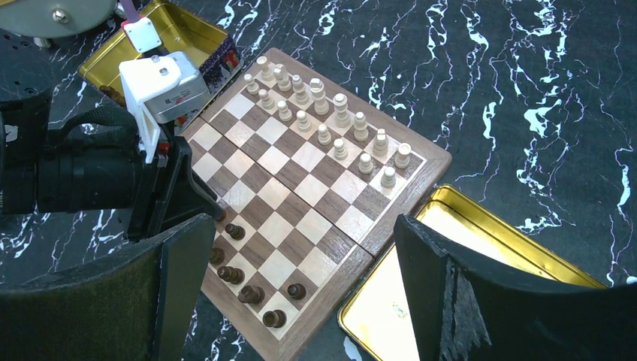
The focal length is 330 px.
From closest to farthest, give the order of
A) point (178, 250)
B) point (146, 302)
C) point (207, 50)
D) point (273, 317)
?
point (146, 302), point (178, 250), point (273, 317), point (207, 50)

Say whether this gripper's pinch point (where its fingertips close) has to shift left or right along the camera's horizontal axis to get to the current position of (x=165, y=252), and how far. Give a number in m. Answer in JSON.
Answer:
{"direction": "left", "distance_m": 0.040}

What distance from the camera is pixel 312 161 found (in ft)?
1.24

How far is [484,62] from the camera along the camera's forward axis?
0.42m

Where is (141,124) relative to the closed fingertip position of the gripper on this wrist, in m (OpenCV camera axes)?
(-0.116, -0.059, 0.076)

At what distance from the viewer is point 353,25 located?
48.1 centimetres

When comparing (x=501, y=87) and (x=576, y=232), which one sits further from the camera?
(x=501, y=87)

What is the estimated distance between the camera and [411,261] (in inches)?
4.85

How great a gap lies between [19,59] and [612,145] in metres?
0.52

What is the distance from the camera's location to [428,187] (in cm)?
34.8

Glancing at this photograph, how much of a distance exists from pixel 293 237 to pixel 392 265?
0.11 metres

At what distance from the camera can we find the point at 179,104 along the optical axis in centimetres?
22.7

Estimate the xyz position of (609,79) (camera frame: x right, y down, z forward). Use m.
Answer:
(0.349, -0.125, 0.387)

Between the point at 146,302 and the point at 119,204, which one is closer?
the point at 146,302

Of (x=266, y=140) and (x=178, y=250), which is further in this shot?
(x=266, y=140)

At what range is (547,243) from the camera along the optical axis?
0.33 metres

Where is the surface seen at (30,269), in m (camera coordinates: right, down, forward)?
(-0.369, 0.109, 0.412)

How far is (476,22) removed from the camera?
449mm

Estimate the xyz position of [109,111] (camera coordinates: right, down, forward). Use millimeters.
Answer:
(-157, -54, 241)

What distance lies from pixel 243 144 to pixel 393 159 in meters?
0.18

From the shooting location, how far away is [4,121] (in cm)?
16.2

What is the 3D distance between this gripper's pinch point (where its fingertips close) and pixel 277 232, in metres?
0.21

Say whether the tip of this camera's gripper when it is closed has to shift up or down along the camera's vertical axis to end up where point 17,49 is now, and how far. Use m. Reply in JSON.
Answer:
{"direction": "up", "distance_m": 0.088}

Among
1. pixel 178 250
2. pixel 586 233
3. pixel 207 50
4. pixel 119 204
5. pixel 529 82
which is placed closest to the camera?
pixel 178 250

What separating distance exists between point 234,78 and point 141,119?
282 millimetres

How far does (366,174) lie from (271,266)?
14.3 cm
